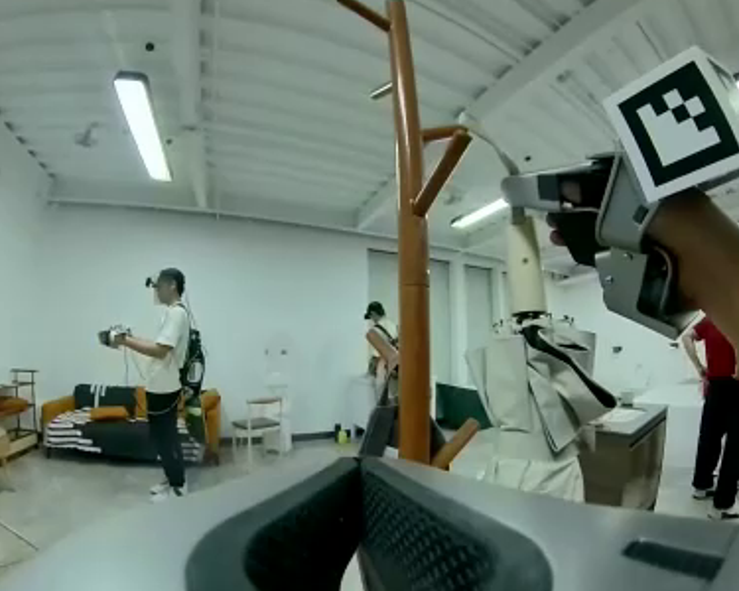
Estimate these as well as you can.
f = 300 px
How far off is the spot at <308, 430> from whoever took this picture? Use m. Number only.
4.84
what is the distance from camera to the spot at <125, 458> minus the distance to the spot at <190, 67>
Use m. Number only.
1.23
Depth to the spot at <452, 50>, please. Use m. Number only.
2.24
